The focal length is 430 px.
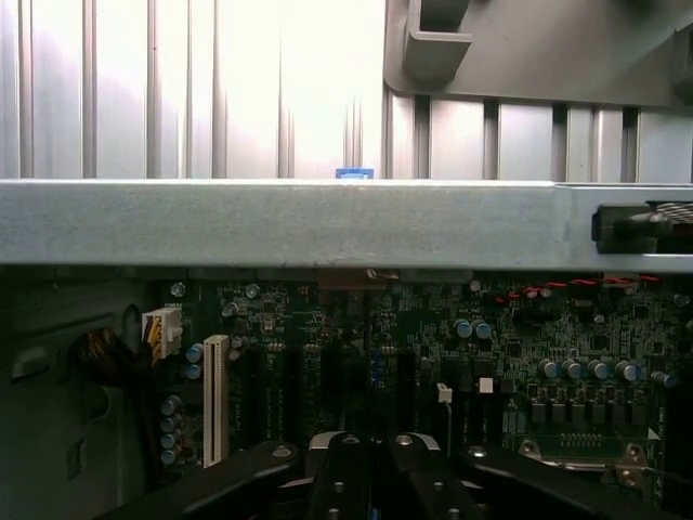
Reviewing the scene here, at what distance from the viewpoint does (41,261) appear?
0.273ft

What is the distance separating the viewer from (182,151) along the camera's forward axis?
0.245 m

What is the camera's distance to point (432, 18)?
0.723 feet

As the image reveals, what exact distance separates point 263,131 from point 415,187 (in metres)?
0.185

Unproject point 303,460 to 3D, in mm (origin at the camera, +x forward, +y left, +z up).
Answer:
(99, 10, -45)

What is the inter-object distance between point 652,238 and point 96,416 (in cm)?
21.7

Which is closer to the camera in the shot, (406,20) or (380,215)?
(380,215)

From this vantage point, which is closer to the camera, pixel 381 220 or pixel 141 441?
pixel 381 220

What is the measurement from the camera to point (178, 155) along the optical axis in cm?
24.5

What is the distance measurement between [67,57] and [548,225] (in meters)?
0.283

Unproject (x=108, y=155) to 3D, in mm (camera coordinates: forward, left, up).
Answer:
(246, 137, 64)

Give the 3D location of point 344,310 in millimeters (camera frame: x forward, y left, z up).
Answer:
(232, 0, -24)

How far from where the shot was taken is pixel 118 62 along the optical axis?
0.245m

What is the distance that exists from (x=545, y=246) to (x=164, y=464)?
237mm

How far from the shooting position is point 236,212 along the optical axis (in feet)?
0.267

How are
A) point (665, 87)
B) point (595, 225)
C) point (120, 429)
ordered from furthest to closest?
1. point (665, 87)
2. point (120, 429)
3. point (595, 225)

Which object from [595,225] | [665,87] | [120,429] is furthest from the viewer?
[665,87]

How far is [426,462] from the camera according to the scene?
0.313 feet

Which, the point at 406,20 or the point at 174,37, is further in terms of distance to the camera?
the point at 174,37

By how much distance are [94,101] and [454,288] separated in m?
0.232

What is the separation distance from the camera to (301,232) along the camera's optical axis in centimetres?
8.1

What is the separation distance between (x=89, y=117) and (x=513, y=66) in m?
0.245

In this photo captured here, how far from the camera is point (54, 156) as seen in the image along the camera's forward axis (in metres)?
0.247
